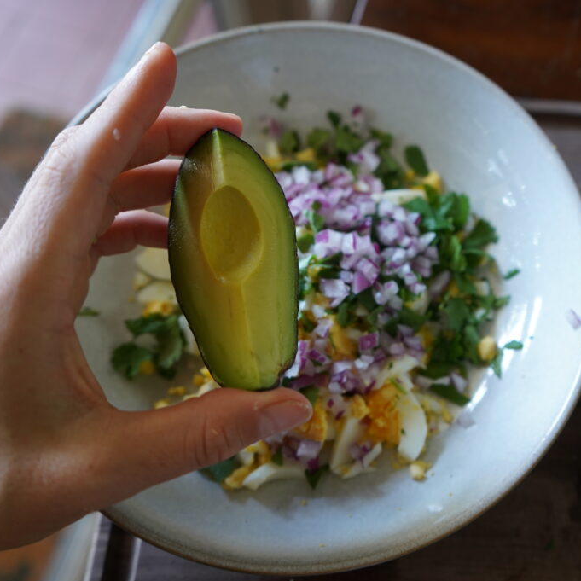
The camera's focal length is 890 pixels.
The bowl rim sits 0.389 m from the camera.
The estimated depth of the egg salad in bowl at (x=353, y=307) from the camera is 0.420 m.
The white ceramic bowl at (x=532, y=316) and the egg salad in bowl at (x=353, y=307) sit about 0.088 m from each other.
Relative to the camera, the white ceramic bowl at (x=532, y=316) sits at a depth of 0.432 m.
